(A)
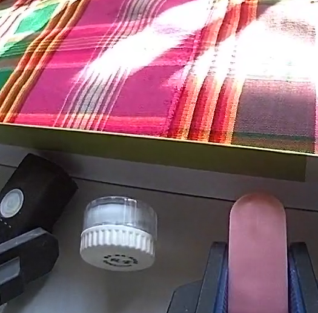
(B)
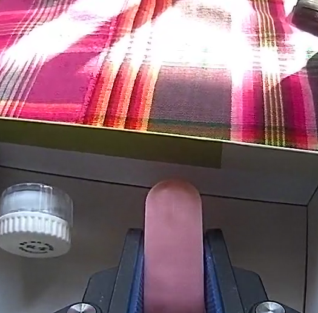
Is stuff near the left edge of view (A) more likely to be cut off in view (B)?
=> Yes.
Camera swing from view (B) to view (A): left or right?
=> Left.
